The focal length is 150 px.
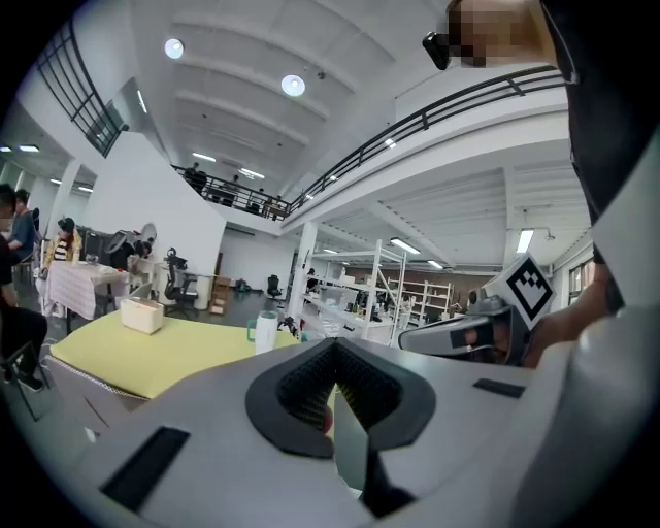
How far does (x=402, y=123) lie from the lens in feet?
5.929

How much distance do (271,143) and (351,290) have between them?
6.731 meters

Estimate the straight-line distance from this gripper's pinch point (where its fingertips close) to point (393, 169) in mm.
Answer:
2040

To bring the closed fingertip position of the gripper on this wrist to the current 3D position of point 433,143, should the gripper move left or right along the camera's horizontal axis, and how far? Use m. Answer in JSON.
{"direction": "right", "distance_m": 1.007}

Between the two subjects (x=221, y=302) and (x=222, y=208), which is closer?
(x=221, y=302)

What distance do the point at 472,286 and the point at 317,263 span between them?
6377mm

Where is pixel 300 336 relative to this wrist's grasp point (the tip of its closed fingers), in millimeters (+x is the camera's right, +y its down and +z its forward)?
(-459, 1055, 1990)

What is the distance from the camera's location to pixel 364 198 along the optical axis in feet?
6.883

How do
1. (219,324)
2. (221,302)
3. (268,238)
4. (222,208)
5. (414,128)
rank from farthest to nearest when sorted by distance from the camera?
(268,238) > (222,208) > (221,302) > (219,324) > (414,128)

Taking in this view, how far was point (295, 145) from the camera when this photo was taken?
5513 millimetres

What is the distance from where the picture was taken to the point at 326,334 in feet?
7.168

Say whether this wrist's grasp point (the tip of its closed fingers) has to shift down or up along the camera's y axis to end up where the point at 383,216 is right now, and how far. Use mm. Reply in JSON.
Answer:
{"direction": "up", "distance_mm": 864}

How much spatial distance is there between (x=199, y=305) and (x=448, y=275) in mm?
7614

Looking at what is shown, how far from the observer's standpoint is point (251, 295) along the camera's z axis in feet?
17.963

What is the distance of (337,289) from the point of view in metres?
2.574

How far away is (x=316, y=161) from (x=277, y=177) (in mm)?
4103

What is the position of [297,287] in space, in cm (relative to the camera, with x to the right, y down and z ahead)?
(-74.4, 58.4, 330.8)

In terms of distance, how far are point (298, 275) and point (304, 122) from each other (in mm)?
5395

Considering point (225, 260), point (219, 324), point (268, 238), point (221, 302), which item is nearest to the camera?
point (219, 324)

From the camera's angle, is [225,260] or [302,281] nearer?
[302,281]

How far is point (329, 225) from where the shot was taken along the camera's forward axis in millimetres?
4350

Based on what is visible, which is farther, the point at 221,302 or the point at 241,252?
the point at 241,252

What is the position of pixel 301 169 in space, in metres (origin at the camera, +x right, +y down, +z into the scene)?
(-1.179, -3.561, 5.544)

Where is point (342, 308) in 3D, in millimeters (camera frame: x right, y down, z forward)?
(171, 748, 2329)

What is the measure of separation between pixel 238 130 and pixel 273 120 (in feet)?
5.414

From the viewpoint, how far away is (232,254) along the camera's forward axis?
5479mm

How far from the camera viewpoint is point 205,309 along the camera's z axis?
2.675 m
